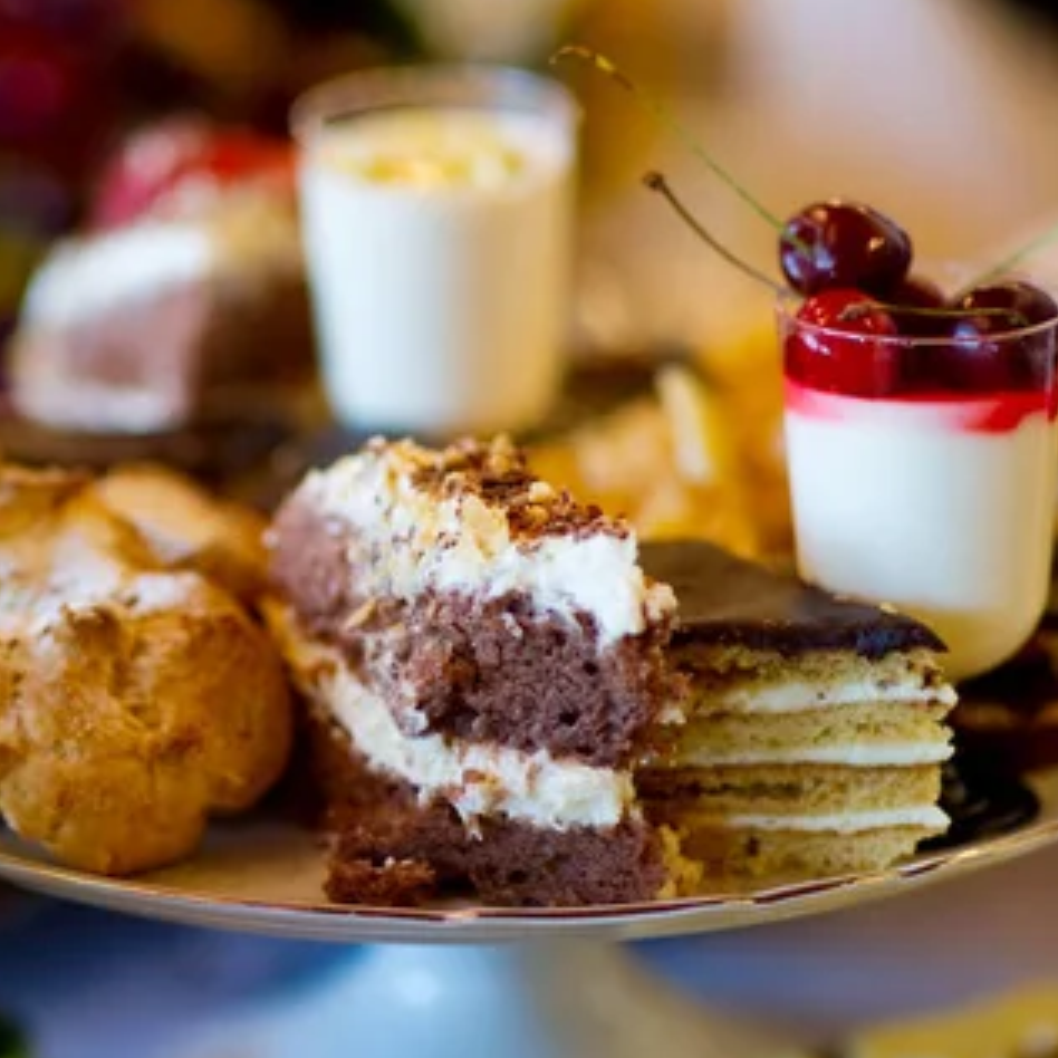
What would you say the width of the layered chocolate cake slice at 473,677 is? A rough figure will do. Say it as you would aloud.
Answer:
two inches
